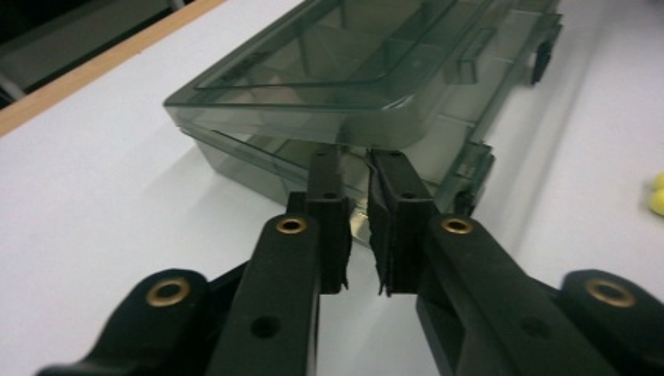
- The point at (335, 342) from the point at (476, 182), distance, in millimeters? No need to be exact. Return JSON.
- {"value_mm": 80}
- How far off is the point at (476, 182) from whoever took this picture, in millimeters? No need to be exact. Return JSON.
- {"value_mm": 127}
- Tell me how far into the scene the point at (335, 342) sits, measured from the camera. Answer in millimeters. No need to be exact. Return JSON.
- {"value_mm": 126}
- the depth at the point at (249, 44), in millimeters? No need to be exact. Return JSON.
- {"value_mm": 193}
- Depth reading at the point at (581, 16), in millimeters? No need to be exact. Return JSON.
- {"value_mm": 244}
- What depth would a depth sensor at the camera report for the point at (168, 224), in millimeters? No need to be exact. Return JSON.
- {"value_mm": 174}
